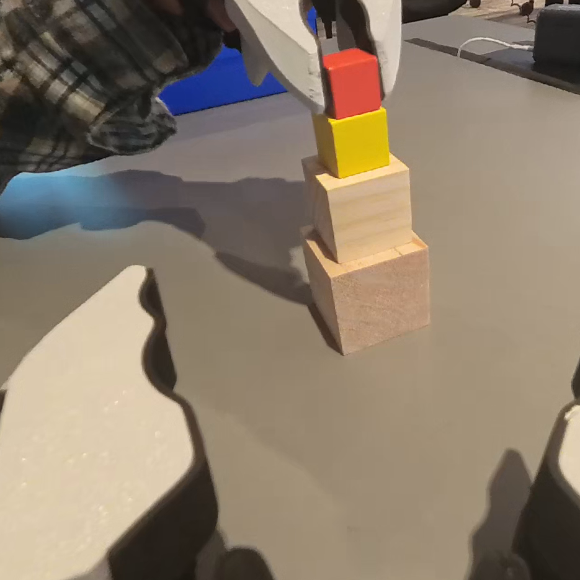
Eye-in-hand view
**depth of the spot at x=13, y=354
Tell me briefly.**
Around 31.1 centimetres.

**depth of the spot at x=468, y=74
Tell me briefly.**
Around 59.8 centimetres.

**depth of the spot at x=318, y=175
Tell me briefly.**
Around 22.4 centimetres.

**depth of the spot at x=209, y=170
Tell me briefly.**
Around 47.8 centimetres.

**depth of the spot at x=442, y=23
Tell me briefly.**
Around 84.4 centimetres.

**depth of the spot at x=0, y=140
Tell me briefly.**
Around 35.2 centimetres.

